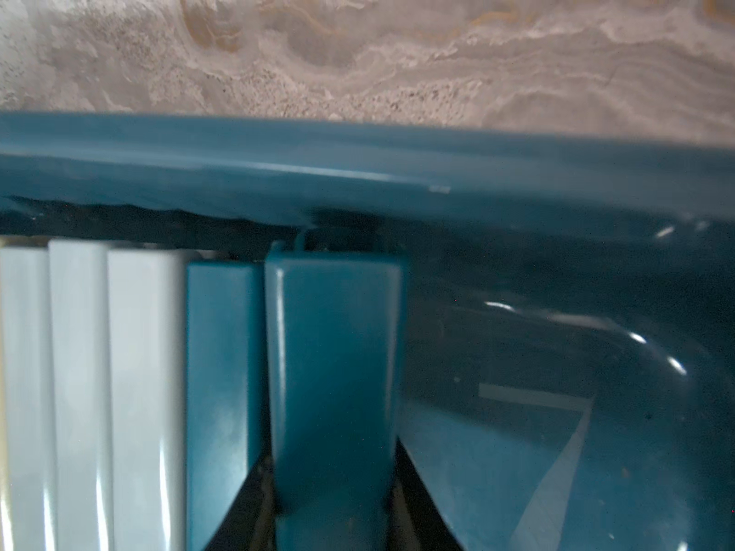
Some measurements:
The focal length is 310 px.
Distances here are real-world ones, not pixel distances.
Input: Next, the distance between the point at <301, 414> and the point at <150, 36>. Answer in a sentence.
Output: Going straight from the point at <301, 414> to the point at <150, 36> covers 16.5 centimeters.
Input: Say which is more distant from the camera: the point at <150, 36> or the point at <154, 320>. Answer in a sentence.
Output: Seen from the camera, of the point at <150, 36> and the point at <154, 320> the further one is the point at <150, 36>.
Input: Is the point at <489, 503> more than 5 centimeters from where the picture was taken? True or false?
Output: True
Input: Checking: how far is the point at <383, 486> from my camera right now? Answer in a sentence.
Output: The camera's distance to the point at <383, 486> comes out to 7.0 centimeters.
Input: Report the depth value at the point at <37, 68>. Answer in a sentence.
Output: Relative to the camera, the point at <37, 68> sits at a depth of 13.8 centimeters.
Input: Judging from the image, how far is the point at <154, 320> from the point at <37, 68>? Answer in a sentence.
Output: Measured in 3D, the distance from the point at <154, 320> to the point at <37, 68> is 16.8 centimeters.
